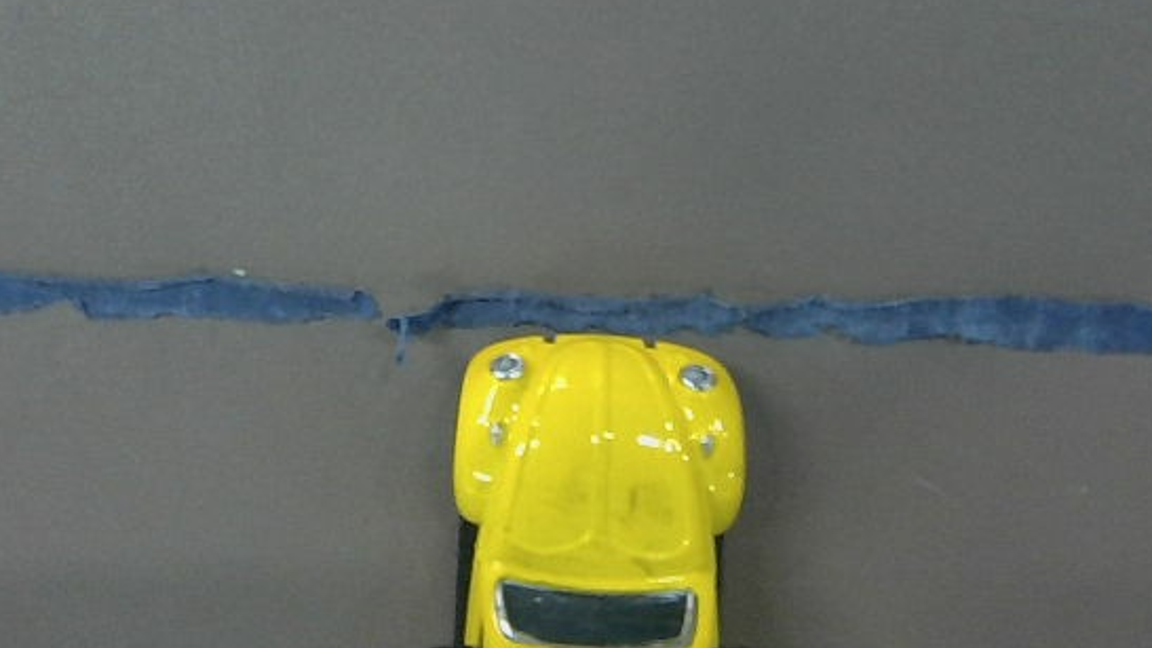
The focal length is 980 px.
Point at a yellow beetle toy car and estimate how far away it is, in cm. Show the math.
Location: (600, 513)
Edge pixels: (456, 507), (741, 507)
Span in the image = 741 − 456 = 285 px
Actual span ≈ 4.4 cm
Depth = focal length × actual span / span in the image = 980 × 4.4 / 285 = 15.1 cm
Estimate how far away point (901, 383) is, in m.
0.176
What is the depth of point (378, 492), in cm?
18.1
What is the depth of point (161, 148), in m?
0.186
